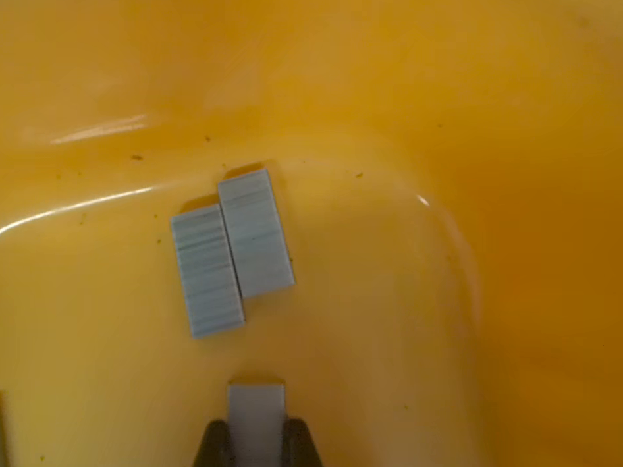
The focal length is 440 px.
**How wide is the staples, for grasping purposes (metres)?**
0.012 meters.

